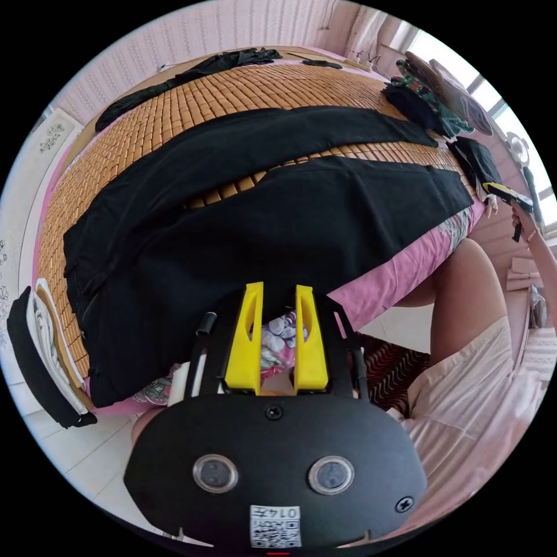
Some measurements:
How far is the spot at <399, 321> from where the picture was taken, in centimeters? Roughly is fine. 84
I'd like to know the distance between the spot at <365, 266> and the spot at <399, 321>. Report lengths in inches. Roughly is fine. 36
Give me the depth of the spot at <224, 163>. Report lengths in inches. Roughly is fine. 7
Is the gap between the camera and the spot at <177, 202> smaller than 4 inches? no
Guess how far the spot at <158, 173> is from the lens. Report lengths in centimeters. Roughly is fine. 17
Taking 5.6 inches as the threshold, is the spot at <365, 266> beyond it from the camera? yes
